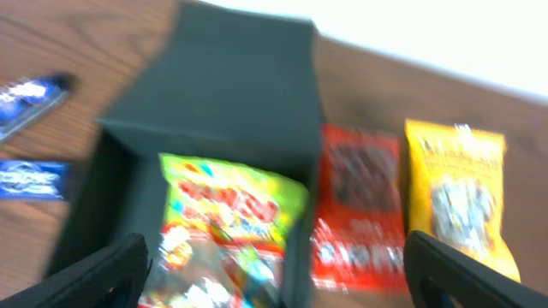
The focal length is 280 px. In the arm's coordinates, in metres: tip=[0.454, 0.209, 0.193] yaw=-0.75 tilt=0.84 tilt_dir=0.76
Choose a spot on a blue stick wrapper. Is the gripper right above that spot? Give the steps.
Blue stick wrapper: at (32, 180)
Where the gripper would land: (258, 266)
Error right in the picture: about -0.223 m
Error up in the picture: about 0.075 m
Picture right, in the arm's axes = (cos(yaw), sin(yaw)) = (cos(-0.75), sin(-0.75)) = (0.732, -0.682)
Picture up, in the arm's axes = (-sin(yaw), cos(yaw)) = (0.682, 0.732)
Move = error right * picture right + error up * picture up = -0.223 * (0.732, -0.682) + 0.075 * (0.682, 0.732) = (-0.112, 0.207) m
Goal = tip + move = (0.454, 0.209) + (-0.112, 0.207) = (0.342, 0.416) m
Length of the move = sqrt((-0.112)^2 + 0.207^2) = 0.235 m
Lined up (within 0.02 m)? 0.235 >= 0.02, so no
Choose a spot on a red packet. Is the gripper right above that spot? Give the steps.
Red packet: at (358, 235)
Where the gripper would land: (258, 266)
Error right in the picture: about 0.098 m
Error up in the picture: about 0.030 m
Picture right, in the arm's axes = (cos(yaw), sin(yaw)) = (cos(-0.75), sin(-0.75)) = (0.732, -0.682)
Picture up, in the arm's axes = (-sin(yaw), cos(yaw)) = (0.682, 0.732)
Move = error right * picture right + error up * picture up = 0.098 * (0.732, -0.682) + 0.030 * (0.682, 0.732) = (0.092, -0.045) m
Goal = tip + move = (0.454, 0.209) + (0.092, -0.045) = (0.546, 0.164) m
Length of the move = sqrt(0.092^2 + (-0.045)^2) = 0.102 m
Lined up (within 0.02 m)? 0.102 >= 0.02, so no
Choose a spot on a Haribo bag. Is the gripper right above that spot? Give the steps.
Haribo bag: at (455, 152)
Where the gripper would land: (258, 266)
Error right in the picture: about 0.226 m
Error up in the picture: about 0.124 m
Picture right, in the arm's axes = (cos(yaw), sin(yaw)) = (cos(-0.75), sin(-0.75)) = (0.732, -0.682)
Picture up, in the arm's axes = (-sin(yaw), cos(yaw)) = (0.682, 0.732)
Move = error right * picture right + error up * picture up = 0.226 * (0.732, -0.682) + 0.124 * (0.682, 0.732) = (0.250, -0.063) m
Goal = tip + move = (0.454, 0.209) + (0.250, -0.063) = (0.704, 0.146) m
Length of the move = sqrt(0.250^2 + (-0.063)^2) = 0.258 m
Lined up (within 0.02 m)? 0.258 >= 0.02, so no
